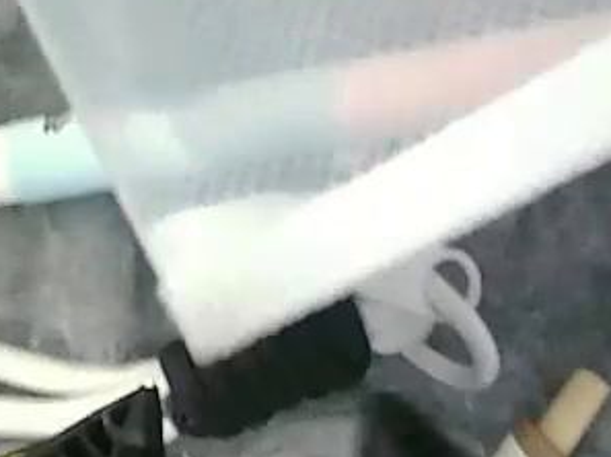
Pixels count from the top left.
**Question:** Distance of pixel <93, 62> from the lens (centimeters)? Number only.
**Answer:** 14.4

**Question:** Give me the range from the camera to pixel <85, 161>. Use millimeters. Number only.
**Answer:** 139

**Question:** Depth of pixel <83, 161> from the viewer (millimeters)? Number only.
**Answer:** 139

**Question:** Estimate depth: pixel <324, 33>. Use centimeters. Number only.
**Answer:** 13.9

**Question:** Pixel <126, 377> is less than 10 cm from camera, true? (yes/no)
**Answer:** no

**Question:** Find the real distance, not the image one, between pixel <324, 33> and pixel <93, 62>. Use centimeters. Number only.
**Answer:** 3.6

